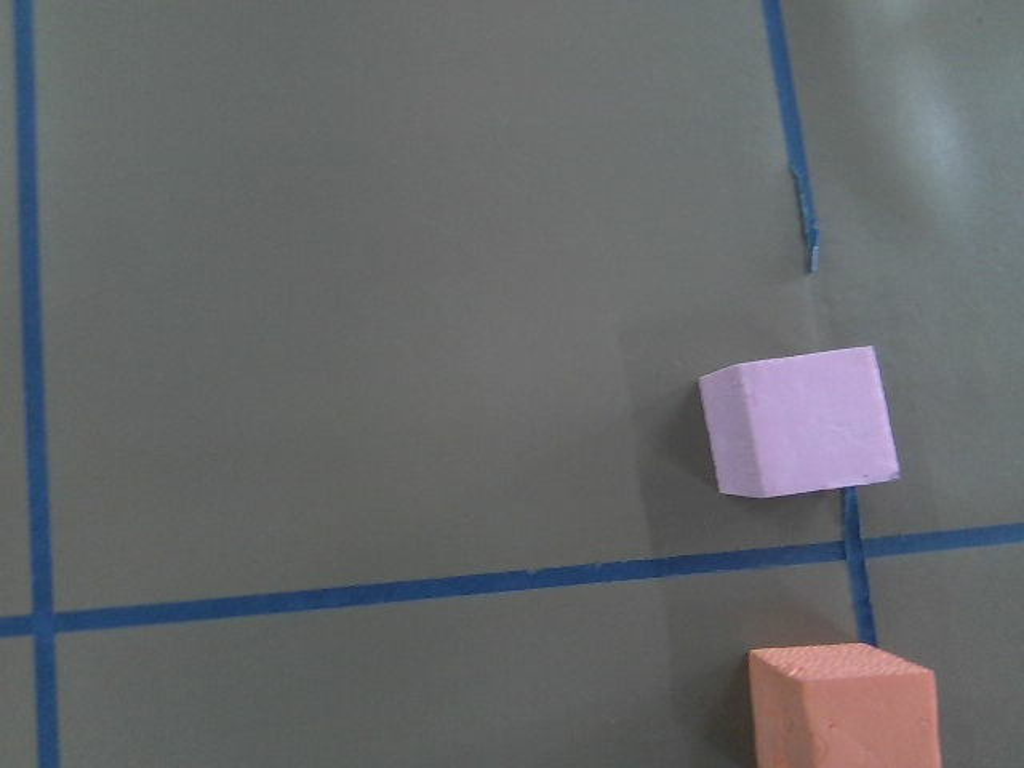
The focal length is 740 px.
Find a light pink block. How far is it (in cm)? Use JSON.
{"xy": [797, 424], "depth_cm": 32.5}
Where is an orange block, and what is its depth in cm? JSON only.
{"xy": [852, 704], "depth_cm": 31.0}
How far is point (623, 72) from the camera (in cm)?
40.2
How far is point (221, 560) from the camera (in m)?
0.36
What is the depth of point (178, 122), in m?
0.39
